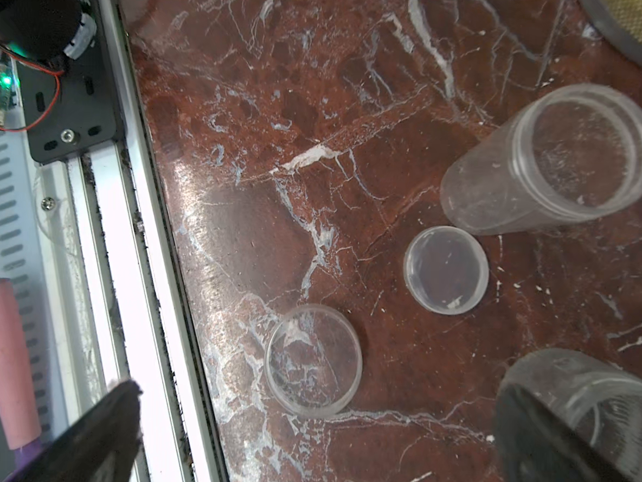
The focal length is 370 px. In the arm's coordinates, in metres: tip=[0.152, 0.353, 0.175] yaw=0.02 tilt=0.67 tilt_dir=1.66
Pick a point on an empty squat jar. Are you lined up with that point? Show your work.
Empty squat jar: pixel (640, 432)
Where the gripper would land if it went straight down: (329, 319)
Gap right in the image ≈ 0.179 m
Gap up in the image ≈ -0.053 m
Image right, in the arm's axes = (cos(yaw), sin(yaw)) = (cos(0.02), sin(0.02)) = (1.000, 0.020)
Image up, in the arm's axes = (-sin(yaw), cos(yaw)) = (-0.020, 1.000)
Move = gap right · image right + gap up · image up = 0.179 · (1.000, 0.020) + (-0.053) · (-0.020, 1.000) = (0.180, -0.049) m
Target = tip + move = (0.152, 0.353) + (0.180, -0.049) = (0.332, 0.304) m
Length of the move = √(0.180² + (-0.049)²) = 0.187 m
Lined up (within 0.02 m)? 0.187 ≥ 0.02, so no
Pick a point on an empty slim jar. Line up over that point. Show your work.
Empty slim jar: pixel (556, 160)
Where the gripper would land if it went straight down: (329, 319)
Gap right in the image ≈ 0.099 m
Gap up in the image ≈ 0.073 m
Image right, in the arm's axes = (cos(yaw), sin(yaw)) = (cos(0.02), sin(0.02)) = (1.000, 0.020)
Image up, in the arm's axes = (-sin(yaw), cos(yaw)) = (-0.020, 1.000)
Move = gap right · image right + gap up · image up = 0.099 · (1.000, 0.020) + 0.073 · (-0.020, 1.000) = (0.098, 0.075) m
Target = tip + move = (0.152, 0.353) + (0.098, 0.075) = (0.250, 0.428) m
Length of the move = √(0.098² + 0.075²) = 0.123 m
Lined up already (within 0.02 m)? 0.123 ≥ 0.02, so no
